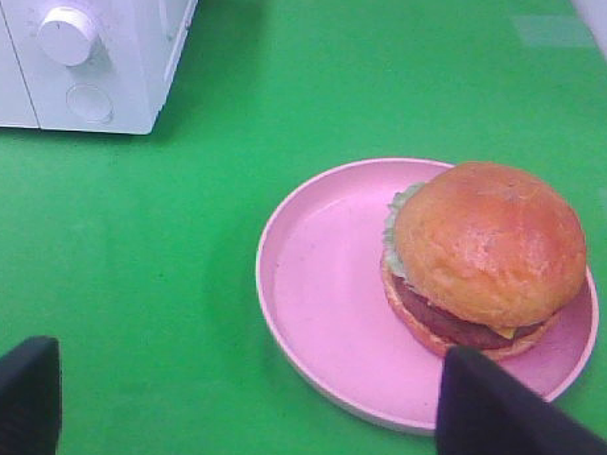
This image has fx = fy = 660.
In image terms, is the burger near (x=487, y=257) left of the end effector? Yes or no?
No
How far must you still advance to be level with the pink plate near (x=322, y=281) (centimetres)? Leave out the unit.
29.6
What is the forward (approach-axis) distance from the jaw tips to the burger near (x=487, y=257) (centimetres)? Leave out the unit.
20.8
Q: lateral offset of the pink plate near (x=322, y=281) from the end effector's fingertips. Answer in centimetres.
right 5.1
